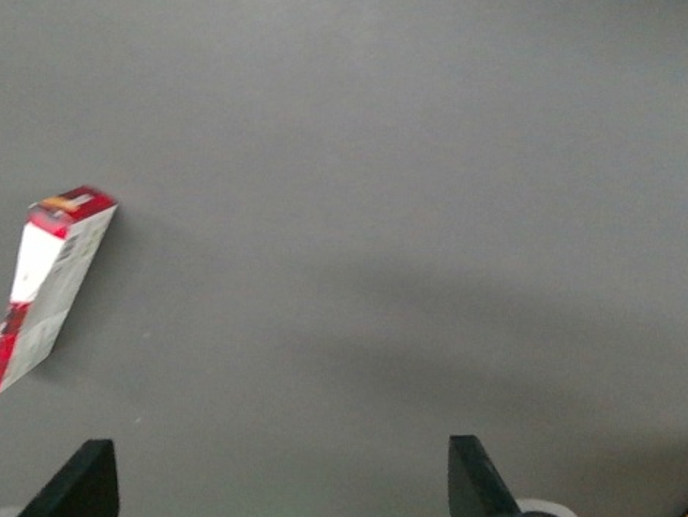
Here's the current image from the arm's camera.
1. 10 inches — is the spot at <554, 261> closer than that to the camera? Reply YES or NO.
NO
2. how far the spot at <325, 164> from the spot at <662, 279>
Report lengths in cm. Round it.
approx 36 centimetres
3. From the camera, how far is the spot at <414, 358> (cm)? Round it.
62 centimetres.
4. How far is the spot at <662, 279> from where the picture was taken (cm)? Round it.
Its depth is about 58 centimetres.
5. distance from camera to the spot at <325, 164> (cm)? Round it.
Around 57 centimetres.
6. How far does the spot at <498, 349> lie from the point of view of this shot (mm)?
About 609 millimetres from the camera.
